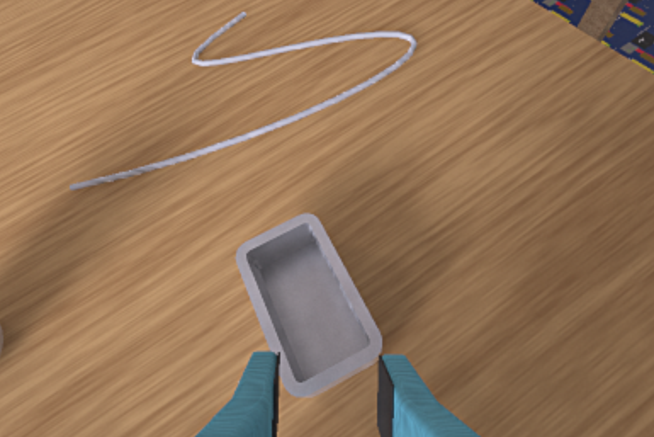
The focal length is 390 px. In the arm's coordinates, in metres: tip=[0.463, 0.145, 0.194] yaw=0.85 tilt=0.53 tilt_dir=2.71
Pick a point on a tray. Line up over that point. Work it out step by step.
Tray: pixel (308, 306)
Going straight down, the gripper lands at: (348, 390)
Gap right in the picture: about -0.025 m
Gap up in the picture: about 0.048 m
Picture right, in the arm's axes = (cos(yaw), sin(yaw)) = (cos(0.85), sin(0.85)) = (0.660, 0.751)
Picture up, in the arm's axes = (-sin(yaw), cos(yaw)) = (-0.751, 0.660)
Move = gap right * picture right + gap up * picture up = -0.025 * (0.660, 0.751) + 0.048 * (-0.751, 0.660) = (-0.053, 0.013) m
Target = tip + move = (0.463, 0.145) + (-0.053, 0.013) = (0.410, 0.158) m
Length of the move = sqrt((-0.053)^2 + 0.013^2) = 0.055 m
Lined up before the move (within 0.02 m)? 0.055 >= 0.02, so no
